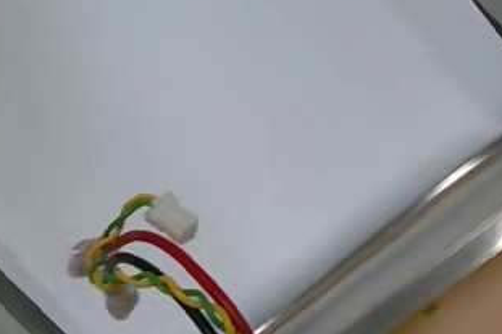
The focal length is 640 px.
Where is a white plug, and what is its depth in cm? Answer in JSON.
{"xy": [167, 212], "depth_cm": 25.5}
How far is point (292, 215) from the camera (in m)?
0.257
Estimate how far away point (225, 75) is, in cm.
24.3
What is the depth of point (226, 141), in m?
0.250
